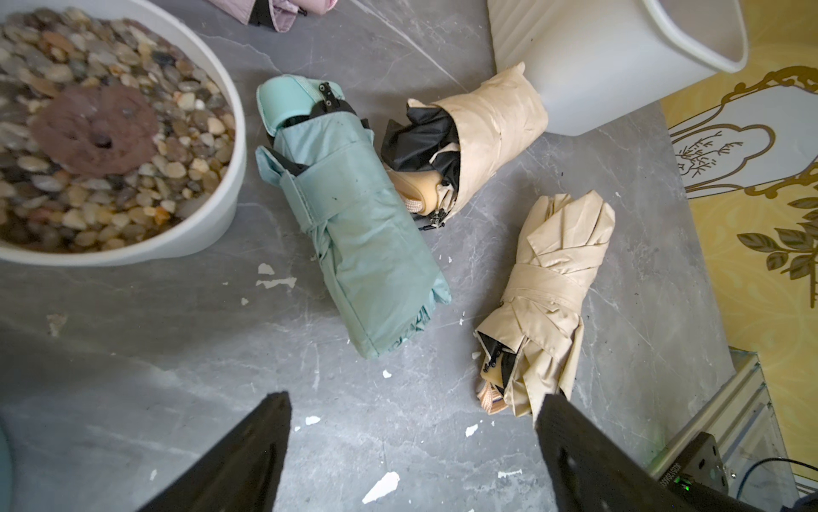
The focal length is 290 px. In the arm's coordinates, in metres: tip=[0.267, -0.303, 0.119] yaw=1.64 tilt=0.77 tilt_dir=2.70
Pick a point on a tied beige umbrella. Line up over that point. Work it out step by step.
Tied beige umbrella: at (552, 284)
Going straight down, the gripper lands at: (340, 356)
Error right in the image ≈ 0.151 m
Error up in the image ≈ 0.047 m
Image right, in the arm's axes = (cos(yaw), sin(yaw)) = (cos(1.64), sin(1.64)) = (-0.069, 0.998)
Image up, in the arm's axes = (-sin(yaw), cos(yaw)) = (-0.998, -0.069)
Move = error right × image right + error up × image up = 0.151 × (-0.069, 0.998) + 0.047 × (-0.998, -0.069) = (-0.057, 0.147) m
Target = tip + move = (0.267, -0.303) + (-0.057, 0.147) = (0.210, -0.156) m
Length of the move = √((-0.057)² + 0.147²) = 0.158 m
Lined up already (within 0.02 m)? 0.158 ≥ 0.02, so no
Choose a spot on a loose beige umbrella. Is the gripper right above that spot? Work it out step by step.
Loose beige umbrella: at (491, 133)
Going straight down, the gripper lands at: (340, 356)
Error right in the image ≈ 0.088 m
Error up in the image ≈ 0.145 m
Image right, in the arm's axes = (cos(yaw), sin(yaw)) = (cos(1.64), sin(1.64)) = (-0.069, 0.998)
Image up, in the arm's axes = (-sin(yaw), cos(yaw)) = (-0.998, -0.069)
Move = error right × image right + error up × image up = 0.088 × (-0.069, 0.998) + 0.145 × (-0.998, -0.069) = (-0.151, 0.078) m
Target = tip + move = (0.267, -0.303) + (-0.151, 0.078) = (0.116, -0.225) m
Length of the move = √((-0.151)² + 0.078²) = 0.170 m
Lined up (within 0.02 m)? 0.170 ≥ 0.02, so no
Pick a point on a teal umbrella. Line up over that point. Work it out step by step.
Teal umbrella: at (354, 231)
Going straight down, the gripper lands at: (340, 356)
Error right in the image ≈ -0.005 m (as if seen from straight overhead; perspective puts the point's pixel right of the landing spot)
Error up in the image ≈ 0.072 m
Image right, in the arm's axes = (cos(yaw), sin(yaw)) = (cos(1.64), sin(1.64)) = (-0.069, 0.998)
Image up, in the arm's axes = (-sin(yaw), cos(yaw)) = (-0.998, -0.069)
Move = error right × image right + error up × image up = -0.005 × (-0.069, 0.998) + 0.072 × (-0.998, -0.069) = (-0.072, -0.010) m
Target = tip + move = (0.267, -0.303) + (-0.072, -0.010) = (0.195, -0.313) m
Length of the move = √((-0.072)² + (-0.010)²) = 0.073 m
Lined up already (within 0.02 m)? 0.073 ≥ 0.02, so no
